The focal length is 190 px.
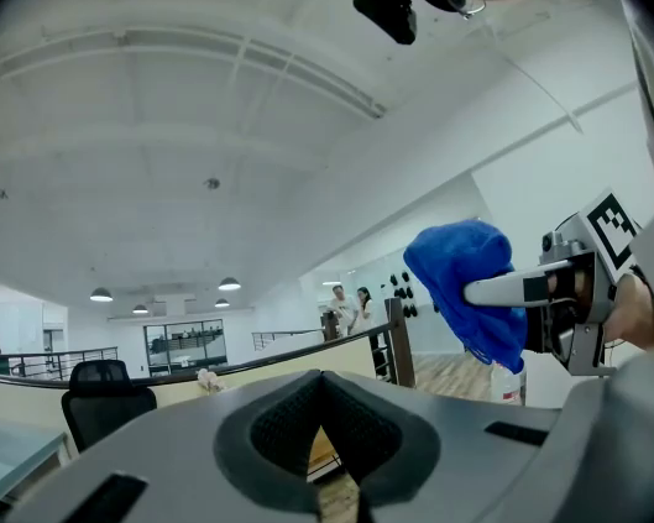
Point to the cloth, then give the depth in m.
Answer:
[460, 250], 0.148 m

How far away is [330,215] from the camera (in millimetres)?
2806

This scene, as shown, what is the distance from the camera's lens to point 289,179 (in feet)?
10.14

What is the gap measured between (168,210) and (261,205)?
5.624ft

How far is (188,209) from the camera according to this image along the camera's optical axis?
9.316 ft

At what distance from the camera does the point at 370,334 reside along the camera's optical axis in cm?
161.6

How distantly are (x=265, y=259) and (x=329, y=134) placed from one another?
322.0 centimetres

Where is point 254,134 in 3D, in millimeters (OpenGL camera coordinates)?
(-943, 1719, -2161)

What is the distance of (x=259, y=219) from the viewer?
12.273ft

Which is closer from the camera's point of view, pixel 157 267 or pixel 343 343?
pixel 343 343

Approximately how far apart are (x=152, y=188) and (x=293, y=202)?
2.47m

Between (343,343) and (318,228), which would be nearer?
(343,343)

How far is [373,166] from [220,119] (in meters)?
1.96

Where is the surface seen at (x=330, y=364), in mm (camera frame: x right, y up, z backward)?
(33, -764, -1269)

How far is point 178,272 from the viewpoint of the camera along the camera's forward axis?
4394mm

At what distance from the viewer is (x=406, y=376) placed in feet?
5.87

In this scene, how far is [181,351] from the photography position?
4.75 m

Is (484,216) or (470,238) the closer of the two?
(470,238)
